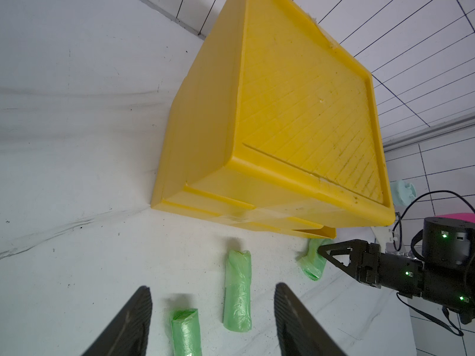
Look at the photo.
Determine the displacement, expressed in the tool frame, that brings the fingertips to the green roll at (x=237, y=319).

right: 43mm, down: 225mm, forward: 116mm

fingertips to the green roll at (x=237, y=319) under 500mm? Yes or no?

yes

